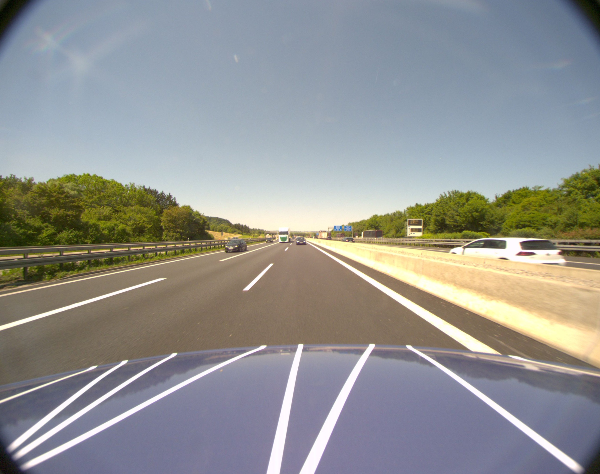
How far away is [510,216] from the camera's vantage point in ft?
140

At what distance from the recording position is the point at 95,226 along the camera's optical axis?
30.2 m

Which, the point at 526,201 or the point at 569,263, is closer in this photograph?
the point at 569,263

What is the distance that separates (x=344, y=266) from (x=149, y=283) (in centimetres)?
869

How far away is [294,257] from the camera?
1693 cm

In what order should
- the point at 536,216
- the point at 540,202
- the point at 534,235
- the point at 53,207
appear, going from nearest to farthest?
the point at 534,235 < the point at 53,207 < the point at 536,216 < the point at 540,202

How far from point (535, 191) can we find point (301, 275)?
65.8 metres

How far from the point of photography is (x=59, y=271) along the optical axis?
32.9 feet

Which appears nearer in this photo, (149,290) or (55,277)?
(149,290)

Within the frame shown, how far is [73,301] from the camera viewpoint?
6.05 m

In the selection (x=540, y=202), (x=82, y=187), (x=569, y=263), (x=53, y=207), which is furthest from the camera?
(x=82, y=187)

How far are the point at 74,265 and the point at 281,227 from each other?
153 feet

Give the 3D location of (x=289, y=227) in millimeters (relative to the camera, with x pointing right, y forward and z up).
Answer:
(-3195, 56061, 3031)

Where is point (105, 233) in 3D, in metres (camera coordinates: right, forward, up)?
(-28.31, 30.46, 0.89)

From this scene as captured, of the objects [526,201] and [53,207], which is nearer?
[53,207]

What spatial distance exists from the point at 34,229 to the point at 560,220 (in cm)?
7150

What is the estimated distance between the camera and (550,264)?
661 cm

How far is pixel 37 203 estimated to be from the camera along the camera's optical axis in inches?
984

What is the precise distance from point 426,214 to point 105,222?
269 feet

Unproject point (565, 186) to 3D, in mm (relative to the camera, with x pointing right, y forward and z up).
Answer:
(47189, 37650, 9386)

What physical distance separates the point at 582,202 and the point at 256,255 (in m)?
53.1

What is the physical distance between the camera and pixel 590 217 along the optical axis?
29029mm

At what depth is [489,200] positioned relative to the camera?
179ft
